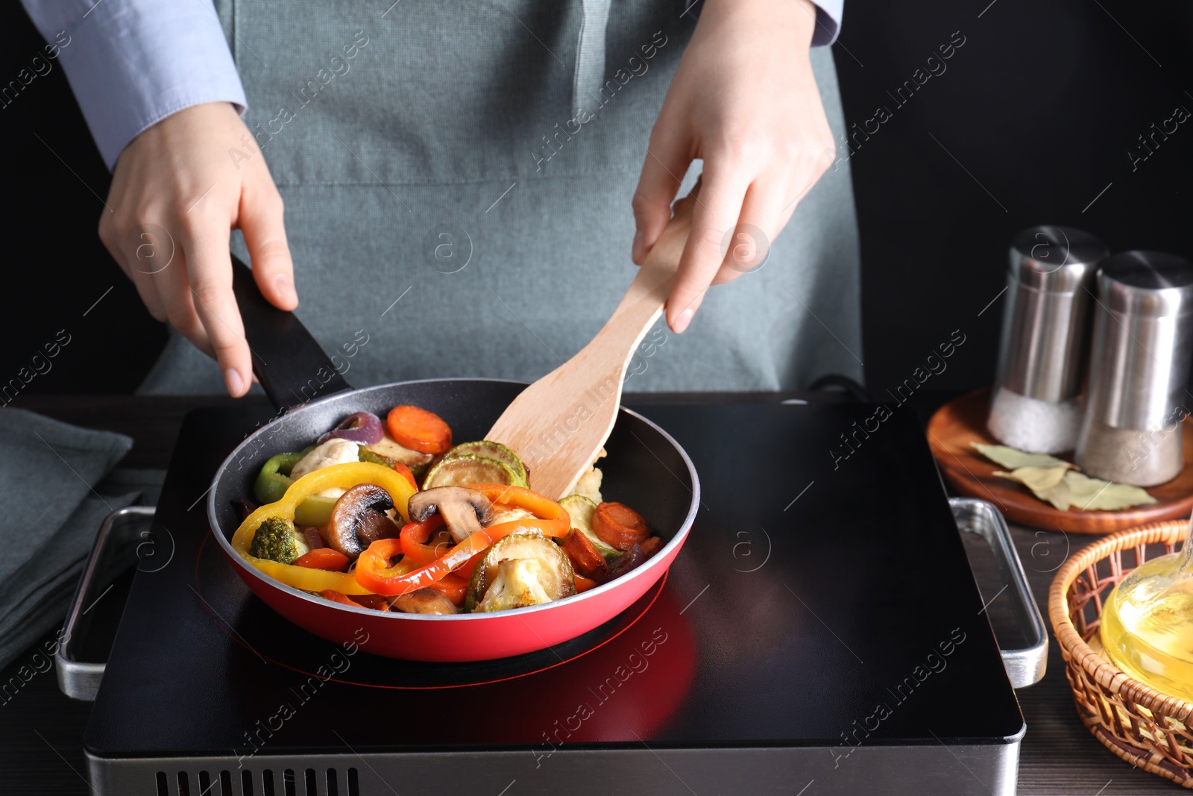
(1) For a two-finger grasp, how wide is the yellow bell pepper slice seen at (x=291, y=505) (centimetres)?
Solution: 7.6 cm
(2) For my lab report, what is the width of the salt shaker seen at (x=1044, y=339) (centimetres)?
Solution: 4.6 cm
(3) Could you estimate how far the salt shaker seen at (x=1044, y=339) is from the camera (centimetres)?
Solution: 88.5 cm
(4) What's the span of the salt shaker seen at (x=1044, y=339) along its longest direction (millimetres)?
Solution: 128 mm
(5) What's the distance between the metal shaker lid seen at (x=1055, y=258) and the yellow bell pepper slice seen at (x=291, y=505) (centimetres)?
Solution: 44.2 cm
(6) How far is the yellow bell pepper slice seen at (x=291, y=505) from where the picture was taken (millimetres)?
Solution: 707 mm
